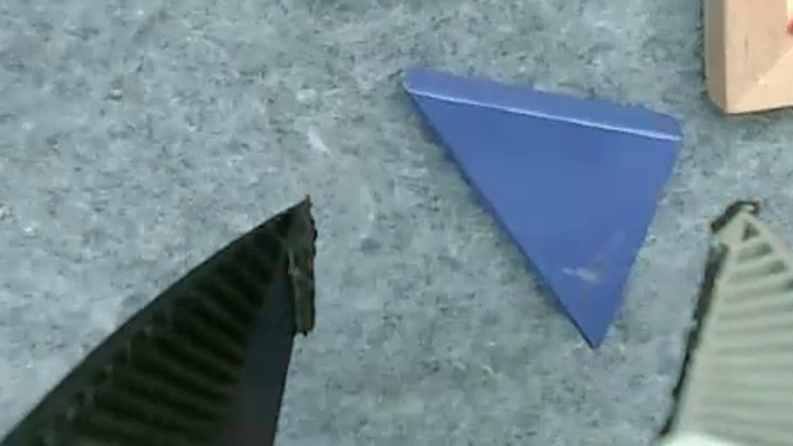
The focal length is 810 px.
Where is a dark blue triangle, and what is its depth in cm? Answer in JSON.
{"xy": [556, 175], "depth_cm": 13.7}
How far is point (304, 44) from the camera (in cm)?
13.8
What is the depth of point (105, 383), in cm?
8.8
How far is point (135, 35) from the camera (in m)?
0.138
